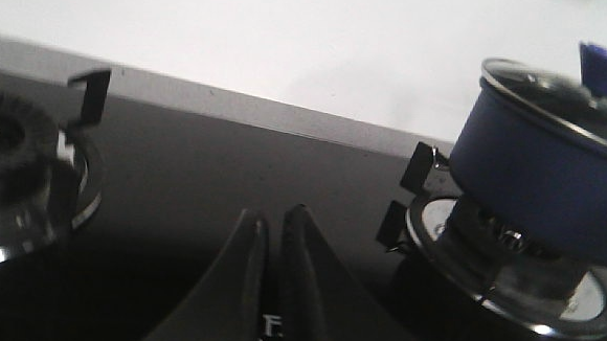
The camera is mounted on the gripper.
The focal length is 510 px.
Q: distance left right from fingers to the blue lid knob located at 594,57 in inches?
A: right: 9
Q: What's the along-axis gap between the gripper tips and the blue lid knob located at 594,57 in inches?
A: 10
